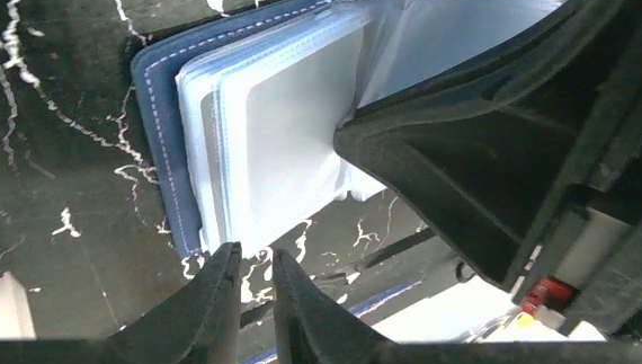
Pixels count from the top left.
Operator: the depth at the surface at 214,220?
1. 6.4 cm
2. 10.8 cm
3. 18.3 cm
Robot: 3. 18.3 cm
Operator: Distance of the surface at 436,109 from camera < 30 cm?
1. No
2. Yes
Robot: 2. Yes
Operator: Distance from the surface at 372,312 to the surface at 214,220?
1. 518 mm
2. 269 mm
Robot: 2. 269 mm
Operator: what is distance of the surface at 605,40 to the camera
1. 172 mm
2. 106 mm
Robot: 2. 106 mm
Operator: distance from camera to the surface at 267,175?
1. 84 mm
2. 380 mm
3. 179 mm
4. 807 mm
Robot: 3. 179 mm
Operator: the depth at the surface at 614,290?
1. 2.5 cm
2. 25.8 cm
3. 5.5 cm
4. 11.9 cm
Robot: 4. 11.9 cm
